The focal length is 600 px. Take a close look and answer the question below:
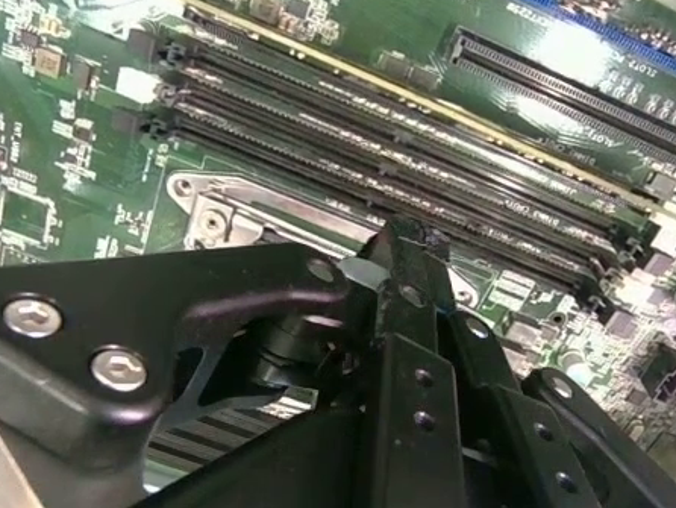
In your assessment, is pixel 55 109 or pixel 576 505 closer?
pixel 576 505

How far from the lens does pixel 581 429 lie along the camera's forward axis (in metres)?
0.104

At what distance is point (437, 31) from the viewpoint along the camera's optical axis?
0.162m

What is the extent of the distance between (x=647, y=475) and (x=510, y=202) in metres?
0.096

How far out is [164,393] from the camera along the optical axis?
70 millimetres

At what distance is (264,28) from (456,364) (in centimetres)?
10.5

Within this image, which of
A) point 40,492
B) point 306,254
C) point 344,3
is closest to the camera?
point 40,492

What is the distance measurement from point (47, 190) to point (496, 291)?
14.4cm

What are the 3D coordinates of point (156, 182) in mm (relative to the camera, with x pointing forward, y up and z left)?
(187, 21, 55)

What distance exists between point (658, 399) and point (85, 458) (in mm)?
183

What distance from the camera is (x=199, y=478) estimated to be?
67 mm

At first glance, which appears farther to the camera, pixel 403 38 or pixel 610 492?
pixel 403 38

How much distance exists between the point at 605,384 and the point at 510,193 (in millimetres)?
80

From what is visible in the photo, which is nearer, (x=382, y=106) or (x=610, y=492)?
(x=610, y=492)

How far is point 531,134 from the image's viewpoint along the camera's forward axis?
16.9cm

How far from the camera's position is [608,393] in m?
0.203

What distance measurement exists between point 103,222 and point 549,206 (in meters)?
0.137

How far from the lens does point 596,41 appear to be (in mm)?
159

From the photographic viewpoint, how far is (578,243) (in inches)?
7.00

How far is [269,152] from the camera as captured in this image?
17.6 centimetres

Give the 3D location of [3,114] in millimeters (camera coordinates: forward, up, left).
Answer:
(182, 41, 98)

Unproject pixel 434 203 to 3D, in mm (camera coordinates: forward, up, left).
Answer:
(179, 15, -29)

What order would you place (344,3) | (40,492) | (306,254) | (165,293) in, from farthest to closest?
(344,3) → (306,254) → (165,293) → (40,492)
